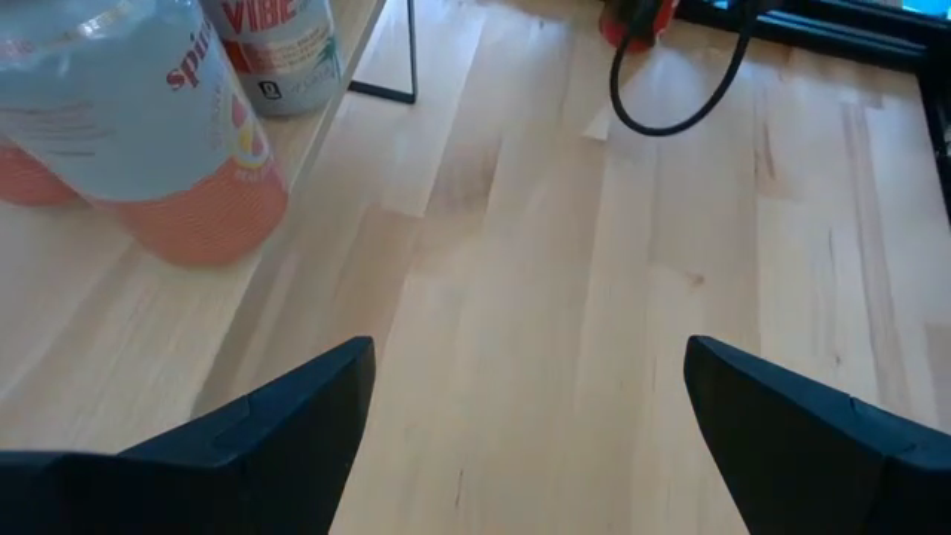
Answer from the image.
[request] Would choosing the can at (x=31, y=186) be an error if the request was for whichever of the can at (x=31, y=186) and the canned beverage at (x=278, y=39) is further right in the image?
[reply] yes
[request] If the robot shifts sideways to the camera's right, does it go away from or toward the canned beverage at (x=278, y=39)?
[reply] away from
